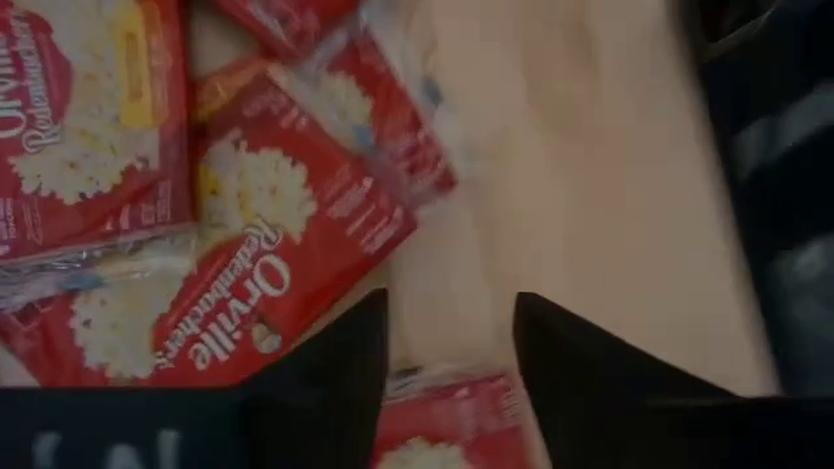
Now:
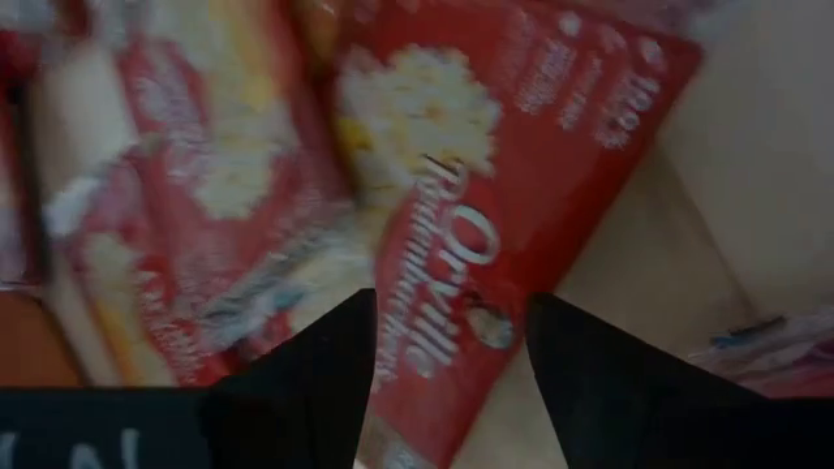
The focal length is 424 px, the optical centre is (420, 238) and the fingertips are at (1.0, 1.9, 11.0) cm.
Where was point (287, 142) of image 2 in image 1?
[150, 163]
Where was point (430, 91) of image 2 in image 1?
[277, 179]
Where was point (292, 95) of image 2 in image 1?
[166, 132]
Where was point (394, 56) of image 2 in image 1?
[262, 148]
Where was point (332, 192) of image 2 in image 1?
[183, 214]
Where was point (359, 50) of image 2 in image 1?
[238, 132]
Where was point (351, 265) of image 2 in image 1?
[164, 272]
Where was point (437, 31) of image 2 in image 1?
[296, 149]
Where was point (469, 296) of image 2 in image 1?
[257, 315]
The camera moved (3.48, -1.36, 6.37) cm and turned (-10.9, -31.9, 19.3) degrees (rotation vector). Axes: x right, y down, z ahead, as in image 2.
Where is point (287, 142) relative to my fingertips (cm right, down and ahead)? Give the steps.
Same point in image 1: (150, 163)
Lens distortion: small
Corrected for the turn = (150, 163) rotated by (10.9, 31.9, -19.3) degrees = (388, 142)
Shift in x = 388 - 287 = 101 px
Pixels from centre = 388 - 420 = -32 px
Depth = (focal length × move right - pixels from centre × move ahead) / shift = (424 × 3.48 - (-32) × 6.37) / 101 = (1475.52 - (-203.84)) / 101 = 1679.36 / 101 = 16.6 cm
Right of the camera = (x - centre x) × depth / focal length = (287 - 420) × 16.6 / 424 = -5.2 cm
Down from the camera = (y - centre y) × depth / focal length = (142 - 238) × 16.6 / 424 = -3.8 cm
From the fingertips = (right, down, depth) - fingertips = (-5.2, -3.8, 16.6) - (1.0, 1.9, 11.0) = (-6.2, -5.7, 5.6) cm
Would the fingertips close on that exact spot? no
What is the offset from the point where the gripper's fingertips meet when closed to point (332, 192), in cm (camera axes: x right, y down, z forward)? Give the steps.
Same point in image 1: (183, 214)
Lens distortion: small
Corrected for the turn = (183, 214) rotated by (10.9, 31.9, -19.3) degrees = (427, 173)
Shift in x = 427 - 332 = 95 px
Pixels from centre = 427 - 420 = 7 px
Depth = (focal length × move right - pixels from centre × move ahead) / shift = (424 × 3.48 - 7 × 6.37) / 95 = (1475.52 - 44.59) / 95 = 1430.93 / 95 = 15.1 cm
Right of the camera = (x - centre x) × depth / focal length = (332 - 420) × 15.1 / 424 = -3.1 cm
Down from the camera = (y - centre y) × depth / focal length = (192 - 238) × 15.1 / 424 = -1.6 cm
From the fingertips = (right, down, depth) - fingertips = (-3.1, -1.6, 15.1) - (1.0, 1.9, 11.0) = (-4.1, -3.5, 4.1) cm
Would the fingertips close on that exact spot? no
